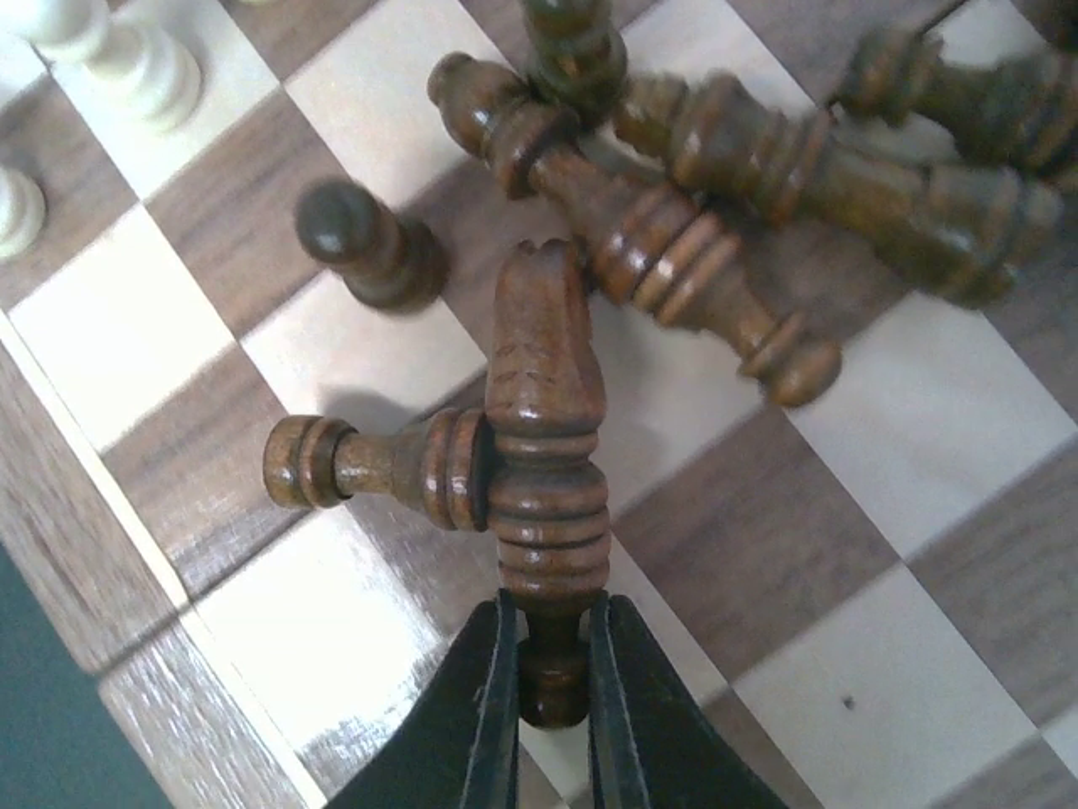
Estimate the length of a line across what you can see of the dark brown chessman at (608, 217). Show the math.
Real size ≈ 7.3 cm
Edges: (428, 85), (833, 382)
Size in the image = sqrt((833 - 428)^2 + (382 - 85)^2) = 502 px
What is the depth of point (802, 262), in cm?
9.6
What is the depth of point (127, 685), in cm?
10.7
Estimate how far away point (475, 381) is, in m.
0.10
